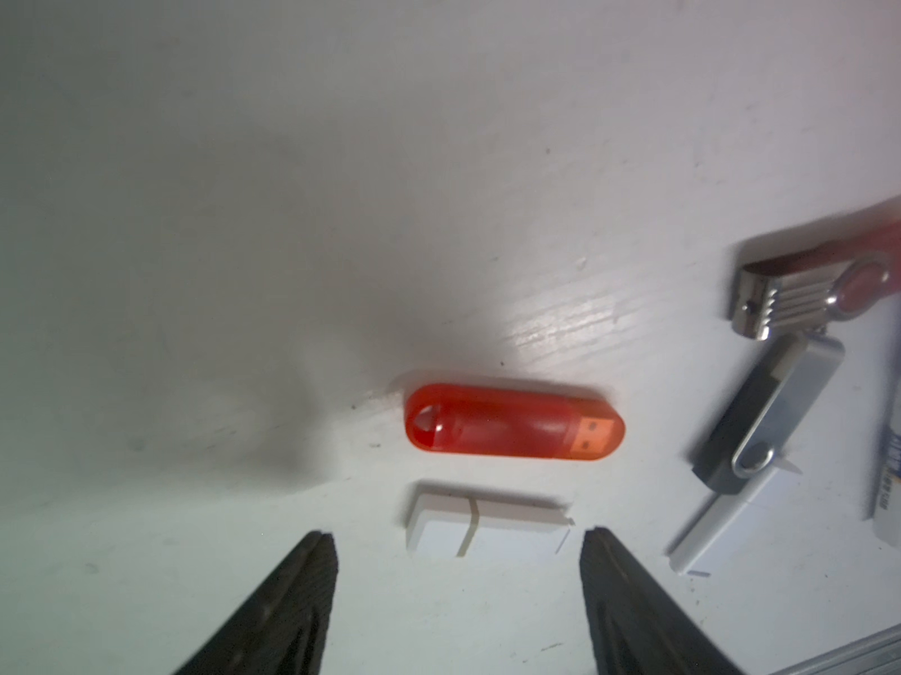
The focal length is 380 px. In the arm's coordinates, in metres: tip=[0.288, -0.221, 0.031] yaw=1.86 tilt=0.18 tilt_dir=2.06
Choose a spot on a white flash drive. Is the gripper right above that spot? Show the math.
White flash drive: pixel (482, 529)
Going straight down, the gripper lands at: (451, 473)
Error right in the image ≈ 0.009 m
Error up in the image ≈ -0.017 m
Image right, in the arm's axes = (cos(yaw), sin(yaw)) = (cos(1.86), sin(1.86)) = (-0.285, 0.958)
Image up, in the arm's axes = (-sin(yaw), cos(yaw)) = (-0.958, -0.285)
Move = error right × image right + error up × image up = 0.009 × (-0.285, 0.958) + (-0.017) × (-0.958, -0.285) = (0.014, 0.013) m
Goal = tip + move = (0.288, -0.221) + (0.014, 0.013) = (0.302, -0.208) m
Length of the move = √(0.014² + 0.013²) = 0.019 m
Lined up (within 0.02 m)? 0.019 < 0.02, so yes
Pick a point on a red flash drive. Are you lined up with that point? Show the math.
Red flash drive: pixel (513, 422)
Going straight down, the gripper lands at: (451, 473)
Error right in the image ≈ 0.016 m
Error up in the image ≈ 0.023 m
Image right, in the arm's axes = (cos(yaw), sin(yaw)) = (cos(1.86), sin(1.86)) = (-0.285, 0.958)
Image up, in the arm's axes = (-sin(yaw), cos(yaw)) = (-0.958, -0.285)
Move = error right × image right + error up × image up = 0.016 × (-0.285, 0.958) + 0.023 × (-0.958, -0.285) = (-0.027, 0.009) m
Goal = tip + move = (0.288, -0.221) + (-0.027, 0.009) = (0.261, -0.212) m
Length of the move = √((-0.027)² + 0.009²) = 0.028 m
Lined up (within 0.02 m)? 0.028 ≥ 0.02, so no
